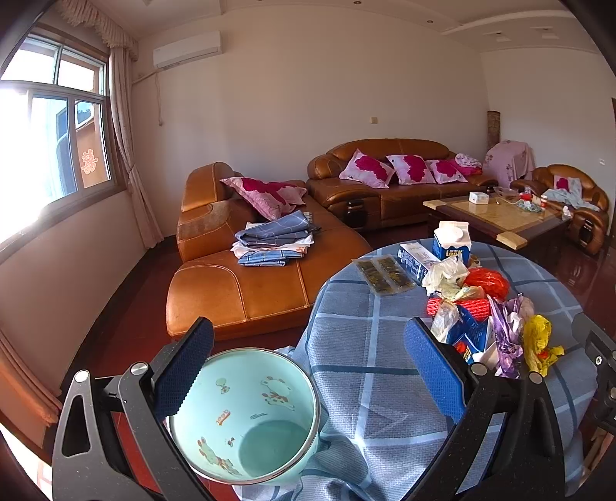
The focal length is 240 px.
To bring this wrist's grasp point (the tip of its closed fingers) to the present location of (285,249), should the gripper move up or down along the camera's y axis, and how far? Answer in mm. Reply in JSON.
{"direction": "up", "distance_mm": 50}

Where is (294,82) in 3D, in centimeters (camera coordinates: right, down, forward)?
(-16.1, -195.9, 221.8)

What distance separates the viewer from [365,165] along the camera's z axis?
7.254ft

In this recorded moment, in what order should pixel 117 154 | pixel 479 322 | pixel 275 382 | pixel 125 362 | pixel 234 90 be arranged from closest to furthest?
pixel 479 322 < pixel 275 382 < pixel 125 362 < pixel 117 154 < pixel 234 90

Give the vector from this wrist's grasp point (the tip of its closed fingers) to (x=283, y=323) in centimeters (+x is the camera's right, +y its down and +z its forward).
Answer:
(-10.0, 24.6, 79.0)

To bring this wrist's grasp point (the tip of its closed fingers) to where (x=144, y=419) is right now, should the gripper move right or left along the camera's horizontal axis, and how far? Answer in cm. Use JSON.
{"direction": "left", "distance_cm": 4.6}

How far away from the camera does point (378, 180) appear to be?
2126 millimetres

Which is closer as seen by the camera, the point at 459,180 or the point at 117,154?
the point at 117,154

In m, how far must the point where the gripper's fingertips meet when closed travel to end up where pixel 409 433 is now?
0.201

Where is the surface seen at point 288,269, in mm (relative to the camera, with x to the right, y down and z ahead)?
(-86, 71, 996)

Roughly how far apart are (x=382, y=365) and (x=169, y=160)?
2.806 metres

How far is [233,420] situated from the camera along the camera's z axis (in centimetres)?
36.2

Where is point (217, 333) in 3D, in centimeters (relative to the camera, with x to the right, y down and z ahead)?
(-37.1, 32.9, 88.1)

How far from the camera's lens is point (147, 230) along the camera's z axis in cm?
215.6

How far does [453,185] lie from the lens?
7.071 ft

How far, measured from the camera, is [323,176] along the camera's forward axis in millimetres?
2374

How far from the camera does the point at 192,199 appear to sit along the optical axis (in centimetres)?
136.1

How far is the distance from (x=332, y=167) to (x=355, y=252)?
1579 mm

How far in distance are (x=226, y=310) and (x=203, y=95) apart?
7.944 feet

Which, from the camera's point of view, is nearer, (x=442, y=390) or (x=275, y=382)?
(x=442, y=390)

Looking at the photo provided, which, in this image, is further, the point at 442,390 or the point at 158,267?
the point at 158,267

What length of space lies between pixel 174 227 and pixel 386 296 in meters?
2.759

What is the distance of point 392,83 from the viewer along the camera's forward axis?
7.938 feet

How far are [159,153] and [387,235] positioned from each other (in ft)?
8.438

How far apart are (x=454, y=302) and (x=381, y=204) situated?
5.855ft

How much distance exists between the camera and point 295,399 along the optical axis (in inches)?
14.45

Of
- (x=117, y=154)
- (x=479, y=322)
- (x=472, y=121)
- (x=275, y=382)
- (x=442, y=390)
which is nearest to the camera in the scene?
(x=442, y=390)
